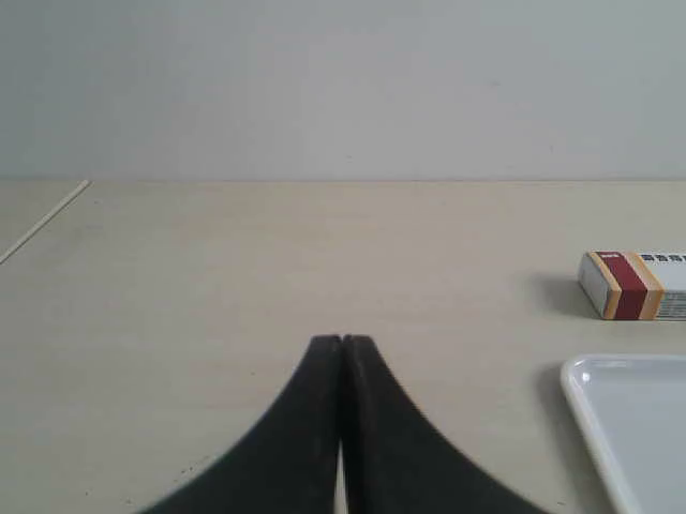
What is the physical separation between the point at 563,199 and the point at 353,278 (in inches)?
11.49

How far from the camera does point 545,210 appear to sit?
59.8 centimetres

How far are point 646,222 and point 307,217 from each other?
0.365 m

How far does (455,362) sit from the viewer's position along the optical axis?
0.391 meters

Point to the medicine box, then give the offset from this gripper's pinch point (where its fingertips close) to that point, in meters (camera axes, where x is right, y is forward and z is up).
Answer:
[635, 285], offset (0.227, 0.296, -0.009)

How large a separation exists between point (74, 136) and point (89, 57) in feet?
0.362

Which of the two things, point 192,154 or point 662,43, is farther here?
point 192,154

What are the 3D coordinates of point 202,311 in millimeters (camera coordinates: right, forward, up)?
(-120, 455, -67)

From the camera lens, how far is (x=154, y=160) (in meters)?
0.699

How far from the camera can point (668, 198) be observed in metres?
0.613

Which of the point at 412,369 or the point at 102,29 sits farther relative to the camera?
the point at 102,29

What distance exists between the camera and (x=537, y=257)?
1.684 feet

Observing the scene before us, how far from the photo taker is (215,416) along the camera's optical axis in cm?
35.4

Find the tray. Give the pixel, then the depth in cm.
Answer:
[600, 428], 33.4 cm

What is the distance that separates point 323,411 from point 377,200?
0.557 metres

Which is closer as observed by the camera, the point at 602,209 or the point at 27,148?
the point at 602,209

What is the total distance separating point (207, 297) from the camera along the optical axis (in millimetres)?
472

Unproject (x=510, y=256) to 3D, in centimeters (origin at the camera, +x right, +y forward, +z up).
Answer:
(16.5, 51.5, -2.3)

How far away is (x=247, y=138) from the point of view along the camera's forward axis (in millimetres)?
674
